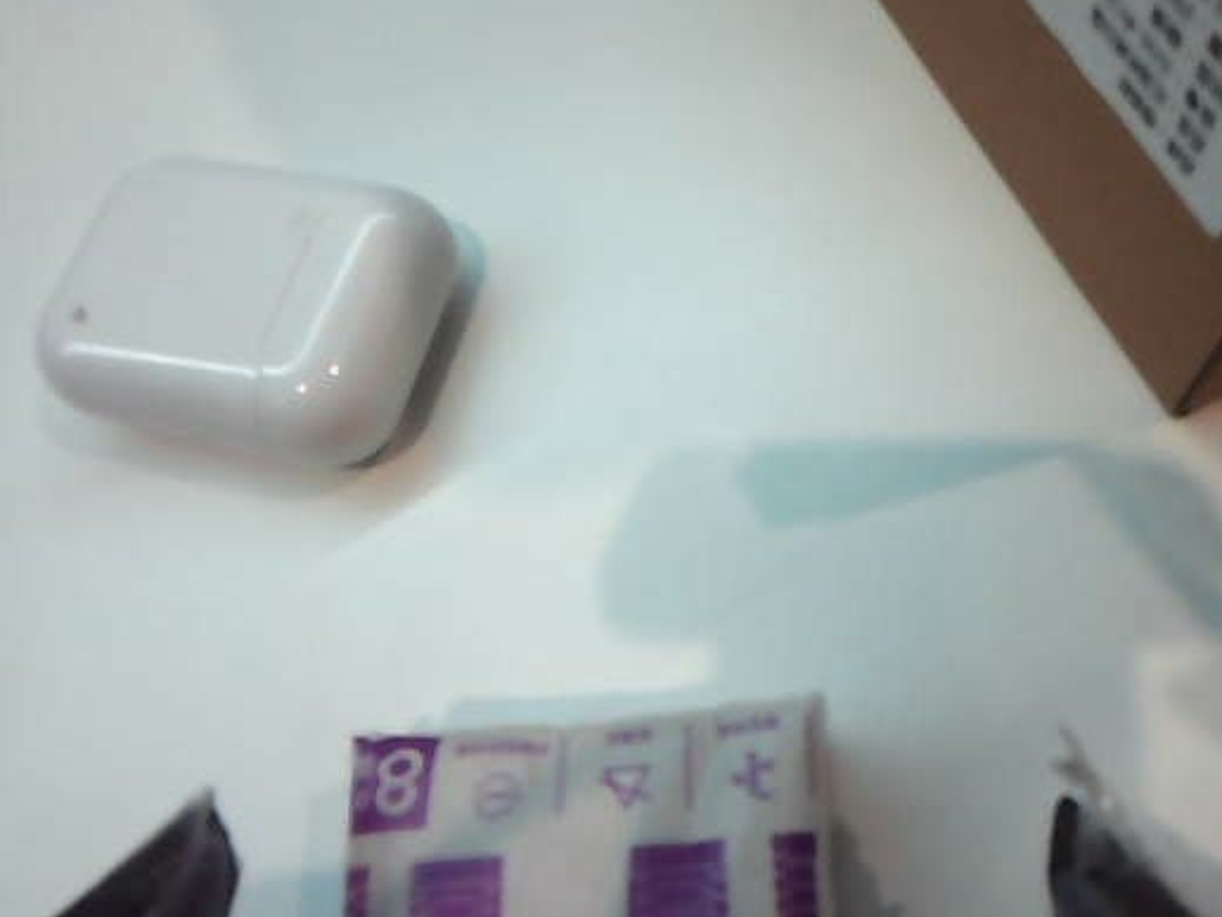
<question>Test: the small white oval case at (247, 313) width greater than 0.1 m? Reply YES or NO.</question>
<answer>NO.</answer>
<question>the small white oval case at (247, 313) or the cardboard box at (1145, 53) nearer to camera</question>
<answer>The cardboard box.</answer>
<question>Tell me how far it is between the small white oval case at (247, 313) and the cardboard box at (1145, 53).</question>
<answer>4.6 in.</answer>
